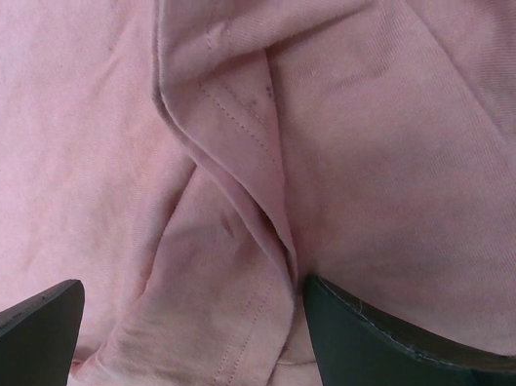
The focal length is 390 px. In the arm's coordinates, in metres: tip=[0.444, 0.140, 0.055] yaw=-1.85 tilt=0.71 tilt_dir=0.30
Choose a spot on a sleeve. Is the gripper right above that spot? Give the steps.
Sleeve: pixel (223, 331)
Spot straight below the gripper: (202, 278)
Offset right in the picture ≈ 0.009 m
Offset up in the picture ≈ -0.023 m
Picture right, in the arm's axes = (cos(yaw), sin(yaw)) = (cos(-1.85), sin(-1.85)) = (-0.276, -0.961)
Picture up, in the arm's axes = (-sin(yaw), cos(yaw)) = (0.961, -0.276)
Move = offset right × picture right + offset up × picture up = 0.009 × (-0.276, -0.961) + (-0.023) × (0.961, -0.276) = (-0.025, -0.002) m
New position = tip + move = (0.444, 0.140) + (-0.025, -0.002) = (0.419, 0.138) m
Distance to move = √((-0.025)² + (-0.002)²) = 0.025 m
Lined up (within 0.02 m)? 0.025 ≥ 0.02, so no
